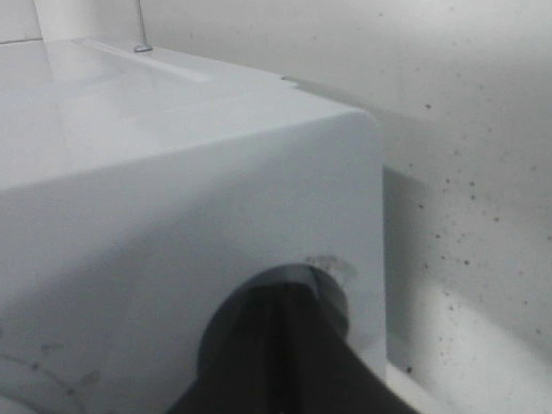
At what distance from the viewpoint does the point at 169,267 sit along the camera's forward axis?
94 millimetres

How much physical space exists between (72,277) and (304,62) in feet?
0.34

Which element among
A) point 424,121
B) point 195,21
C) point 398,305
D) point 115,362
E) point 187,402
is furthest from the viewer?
point 195,21

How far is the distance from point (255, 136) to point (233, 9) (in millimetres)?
125

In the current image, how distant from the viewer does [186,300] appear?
3.84 inches

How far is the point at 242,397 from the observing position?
0.247 feet

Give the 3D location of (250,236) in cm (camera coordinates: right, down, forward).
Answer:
(-0.5, 0.6, 10.1)

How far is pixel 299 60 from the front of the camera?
0.546ft

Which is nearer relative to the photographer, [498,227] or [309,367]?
[309,367]

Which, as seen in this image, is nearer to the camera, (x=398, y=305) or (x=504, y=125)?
(x=504, y=125)

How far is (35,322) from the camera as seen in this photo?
0.09 metres

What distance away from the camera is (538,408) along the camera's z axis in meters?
0.12

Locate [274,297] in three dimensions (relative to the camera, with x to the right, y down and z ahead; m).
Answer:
(0.000, 0.019, 0.111)

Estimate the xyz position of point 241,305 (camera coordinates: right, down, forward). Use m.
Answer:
(-0.007, 0.019, 0.103)

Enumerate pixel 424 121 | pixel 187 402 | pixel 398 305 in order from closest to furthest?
pixel 187 402 → pixel 424 121 → pixel 398 305

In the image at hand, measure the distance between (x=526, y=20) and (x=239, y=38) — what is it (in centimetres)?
13.1

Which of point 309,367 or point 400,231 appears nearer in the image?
point 309,367

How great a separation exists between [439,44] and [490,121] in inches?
0.79

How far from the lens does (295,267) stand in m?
0.11

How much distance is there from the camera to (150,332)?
0.10 m

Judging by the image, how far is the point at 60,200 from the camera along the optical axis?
0.273ft
